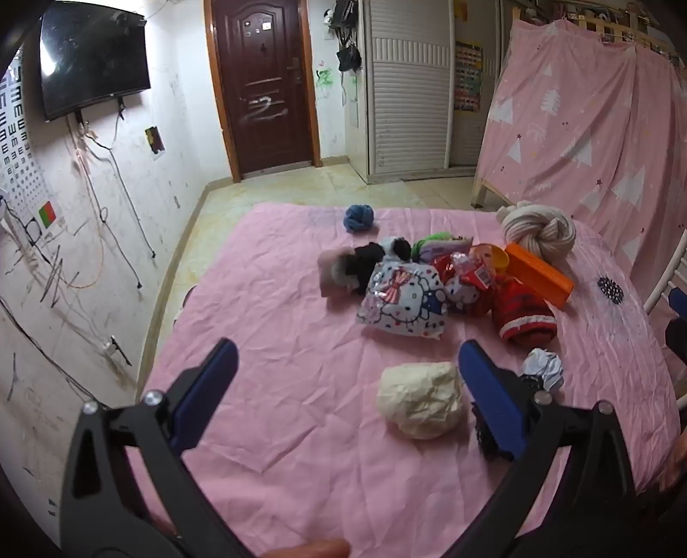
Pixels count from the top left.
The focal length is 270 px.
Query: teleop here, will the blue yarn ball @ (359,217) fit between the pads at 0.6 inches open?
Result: no
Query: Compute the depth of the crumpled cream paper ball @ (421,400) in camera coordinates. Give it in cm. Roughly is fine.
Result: about 14 centimeters
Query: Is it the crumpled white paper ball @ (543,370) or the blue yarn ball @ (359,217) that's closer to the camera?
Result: the crumpled white paper ball
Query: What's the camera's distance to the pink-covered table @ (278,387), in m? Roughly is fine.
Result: about 0.18 meters
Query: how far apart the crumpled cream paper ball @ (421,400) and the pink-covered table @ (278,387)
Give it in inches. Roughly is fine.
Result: about 4 inches
